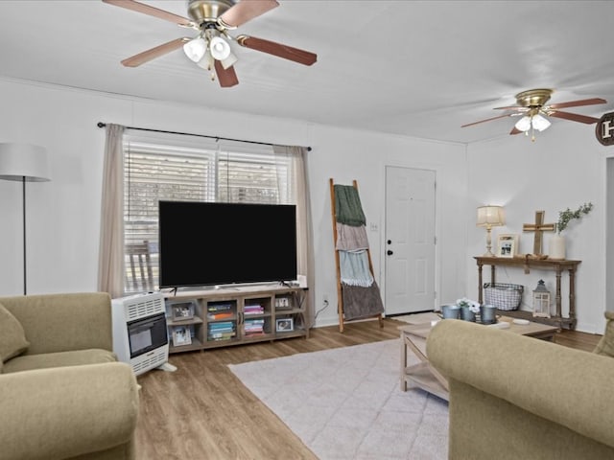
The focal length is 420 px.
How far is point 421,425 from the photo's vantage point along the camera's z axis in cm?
253

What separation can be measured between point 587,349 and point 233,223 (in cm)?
376

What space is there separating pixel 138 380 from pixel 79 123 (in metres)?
2.43

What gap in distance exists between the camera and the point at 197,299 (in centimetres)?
409

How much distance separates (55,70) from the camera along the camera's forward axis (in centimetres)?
351

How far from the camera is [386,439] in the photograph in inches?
93.4

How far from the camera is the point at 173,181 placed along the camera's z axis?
4379 mm

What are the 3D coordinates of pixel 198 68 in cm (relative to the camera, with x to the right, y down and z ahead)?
(-89, -133, 347)

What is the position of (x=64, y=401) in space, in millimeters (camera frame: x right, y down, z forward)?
(-589, 416, 1026)

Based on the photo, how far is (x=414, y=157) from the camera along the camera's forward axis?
605cm

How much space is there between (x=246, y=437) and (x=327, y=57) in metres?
2.69

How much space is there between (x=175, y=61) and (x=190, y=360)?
2.57 metres

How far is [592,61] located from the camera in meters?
3.28

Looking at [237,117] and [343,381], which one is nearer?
[343,381]

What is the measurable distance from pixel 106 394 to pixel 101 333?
5.78ft

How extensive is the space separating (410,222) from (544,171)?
1.81 metres

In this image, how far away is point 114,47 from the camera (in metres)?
3.07

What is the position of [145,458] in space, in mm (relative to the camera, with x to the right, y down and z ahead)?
(-830, 1175, 2168)

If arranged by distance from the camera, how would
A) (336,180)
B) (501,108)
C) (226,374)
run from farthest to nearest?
(336,180) > (501,108) > (226,374)

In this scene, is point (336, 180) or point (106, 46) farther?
point (336, 180)

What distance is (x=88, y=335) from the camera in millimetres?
2592

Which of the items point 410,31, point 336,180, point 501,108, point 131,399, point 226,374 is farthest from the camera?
point 336,180

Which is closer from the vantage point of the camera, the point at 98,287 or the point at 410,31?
the point at 410,31
